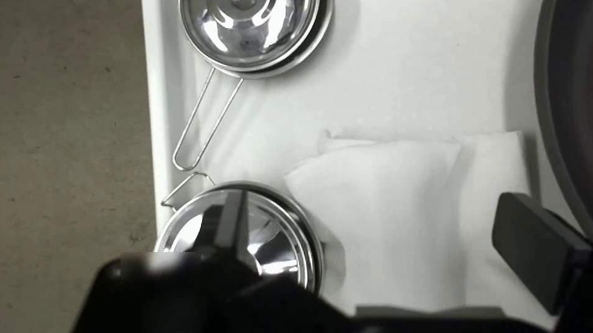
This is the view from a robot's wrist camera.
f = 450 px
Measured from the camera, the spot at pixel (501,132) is 11.4 in away.
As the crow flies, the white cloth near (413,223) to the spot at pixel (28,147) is 49.3 in.
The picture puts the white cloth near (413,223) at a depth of 11.7 in.
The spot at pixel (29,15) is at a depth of 49.0 in.
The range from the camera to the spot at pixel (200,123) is 13.0 in.
